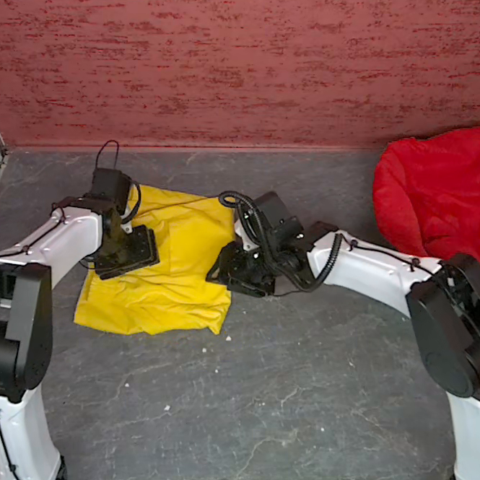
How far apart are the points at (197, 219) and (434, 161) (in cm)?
51.8
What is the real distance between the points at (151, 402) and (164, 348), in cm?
9.4
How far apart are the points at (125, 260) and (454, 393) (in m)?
0.525
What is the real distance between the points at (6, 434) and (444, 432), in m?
0.660
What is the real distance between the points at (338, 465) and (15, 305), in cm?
57.0
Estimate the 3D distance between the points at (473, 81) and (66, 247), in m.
0.937
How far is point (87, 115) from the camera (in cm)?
119.5
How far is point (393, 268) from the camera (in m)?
0.599
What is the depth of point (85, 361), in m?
0.909
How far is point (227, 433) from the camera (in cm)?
83.7
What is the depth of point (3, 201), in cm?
115.2
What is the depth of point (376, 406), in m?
0.865
